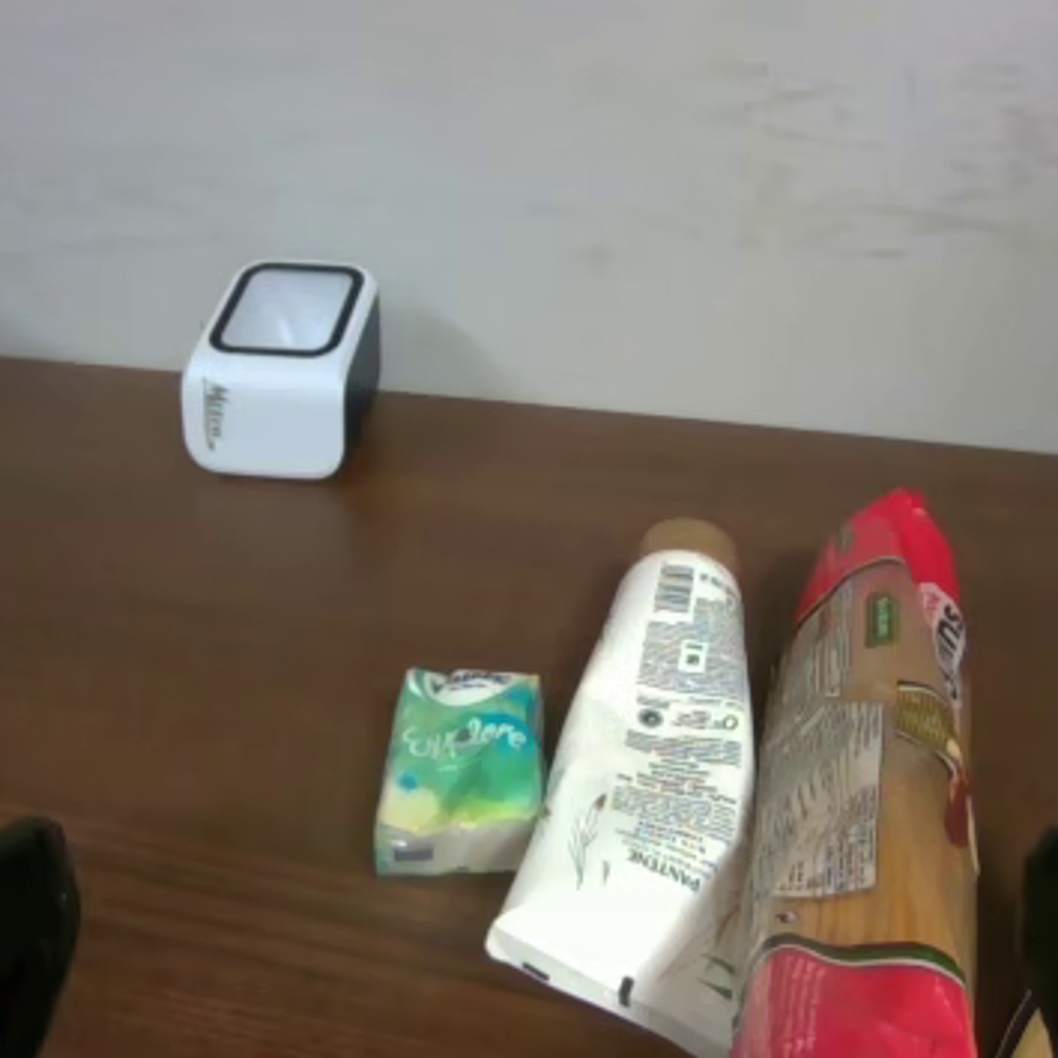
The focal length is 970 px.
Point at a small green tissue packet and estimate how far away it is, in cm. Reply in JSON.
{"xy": [464, 787], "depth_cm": 29.8}
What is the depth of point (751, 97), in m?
0.53
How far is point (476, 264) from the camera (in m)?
0.60
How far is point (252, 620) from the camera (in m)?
0.42
